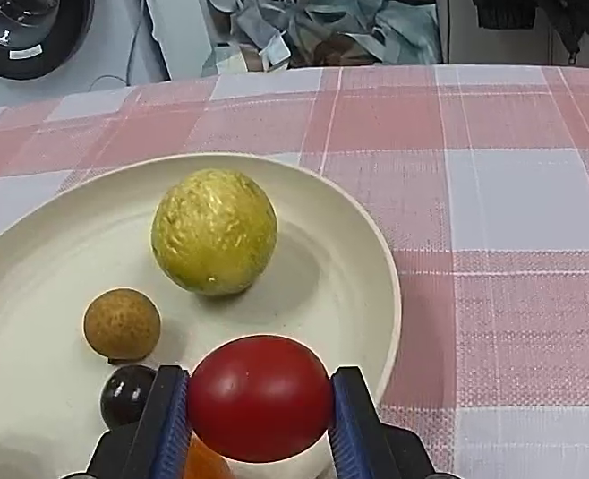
The spot at pixel (495, 428) — depth? Reply in plain English.
=> Looks like 6.0 in.
which one is more distant the spot at pixel (181, 51) or the spot at pixel (57, 129)
Reply in plain English.
=> That's the spot at pixel (181, 51).
distance from camera to the spot at pixel (466, 213)? Reply in plain English.
=> It's 8.9 in away.
Range to the spot at pixel (169, 143)? Reply in plain English.
=> Its depth is about 12.5 in.
Distance from the spot at pixel (326, 249) to the spot at pixel (489, 196)? Reply in plain English.
=> Just about 3.2 in.
What's the depth of the spot at pixel (489, 196) in this frame? Reply in plain English.
=> Somewhere near 9.1 in.
Distance, the spot at pixel (181, 51) to the spot at pixel (169, 143)? Reply in plain English.
=> 35.9 in or so.
Depth estimate for the spot at pixel (326, 249), please. Reply in plain English.
=> I'd say 8.2 in.
